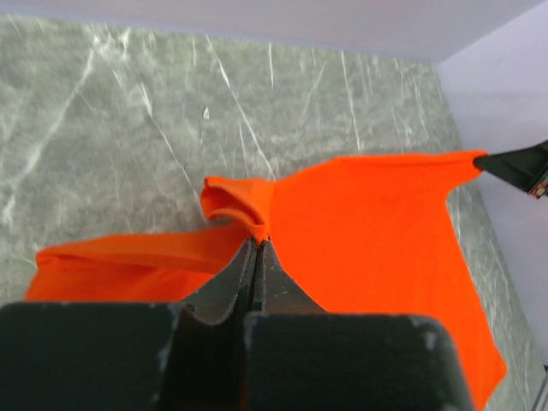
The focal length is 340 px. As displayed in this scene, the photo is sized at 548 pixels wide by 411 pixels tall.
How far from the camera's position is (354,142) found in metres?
0.481

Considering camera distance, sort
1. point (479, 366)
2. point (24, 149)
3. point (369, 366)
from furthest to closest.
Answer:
1. point (479, 366)
2. point (24, 149)
3. point (369, 366)

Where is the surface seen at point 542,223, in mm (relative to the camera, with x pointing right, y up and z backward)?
(538, -32, -661)

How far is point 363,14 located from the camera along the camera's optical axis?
44.6cm

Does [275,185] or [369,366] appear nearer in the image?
[369,366]

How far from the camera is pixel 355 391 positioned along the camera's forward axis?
0.029 meters

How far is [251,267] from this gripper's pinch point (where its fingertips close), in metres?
0.040

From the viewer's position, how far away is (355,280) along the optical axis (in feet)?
1.355

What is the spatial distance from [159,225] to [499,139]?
712 millimetres

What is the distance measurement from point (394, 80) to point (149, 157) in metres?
0.485

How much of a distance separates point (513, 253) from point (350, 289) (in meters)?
0.518

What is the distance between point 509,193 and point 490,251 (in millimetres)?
129

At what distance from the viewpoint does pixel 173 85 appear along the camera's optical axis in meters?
0.328

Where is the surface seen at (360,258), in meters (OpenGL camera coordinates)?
(0.110, -0.064, -0.424)

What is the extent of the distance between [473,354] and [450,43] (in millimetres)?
573

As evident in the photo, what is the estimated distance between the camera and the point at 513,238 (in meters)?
0.703

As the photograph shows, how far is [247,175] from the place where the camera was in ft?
1.167

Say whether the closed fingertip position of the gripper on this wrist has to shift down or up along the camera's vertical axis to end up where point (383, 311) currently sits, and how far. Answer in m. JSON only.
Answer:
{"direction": "down", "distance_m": 0.115}

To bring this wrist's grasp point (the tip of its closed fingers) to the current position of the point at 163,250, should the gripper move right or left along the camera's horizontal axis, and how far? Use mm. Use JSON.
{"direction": "left", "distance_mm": 81}

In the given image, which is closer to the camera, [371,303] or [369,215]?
[371,303]

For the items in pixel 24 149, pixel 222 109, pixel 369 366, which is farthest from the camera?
pixel 222 109

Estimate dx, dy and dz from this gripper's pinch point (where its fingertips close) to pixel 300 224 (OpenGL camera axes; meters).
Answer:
(0.038, -0.002, -0.234)

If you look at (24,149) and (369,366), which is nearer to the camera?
(369,366)

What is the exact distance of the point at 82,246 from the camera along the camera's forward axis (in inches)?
9.60

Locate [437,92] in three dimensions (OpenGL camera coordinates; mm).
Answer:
(345, 241, -698)

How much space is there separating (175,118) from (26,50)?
0.122 m

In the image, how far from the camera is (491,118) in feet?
2.263
